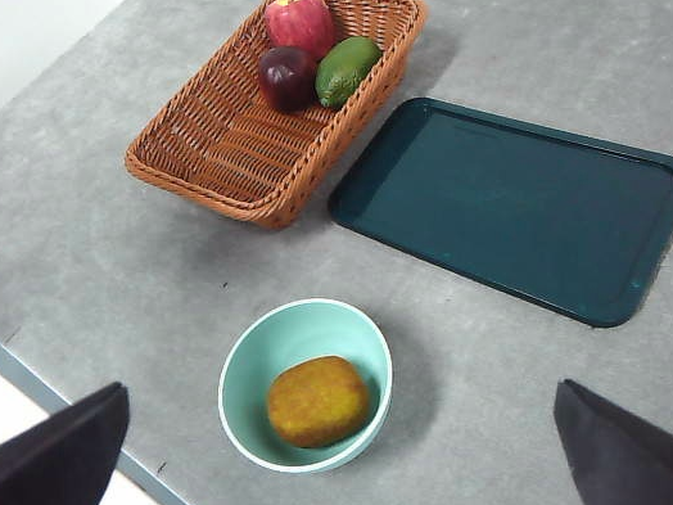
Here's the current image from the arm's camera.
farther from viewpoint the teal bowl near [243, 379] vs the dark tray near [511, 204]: the dark tray
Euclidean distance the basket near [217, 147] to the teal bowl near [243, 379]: 28.2 centimetres
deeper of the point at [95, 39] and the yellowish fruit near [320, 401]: the point at [95, 39]
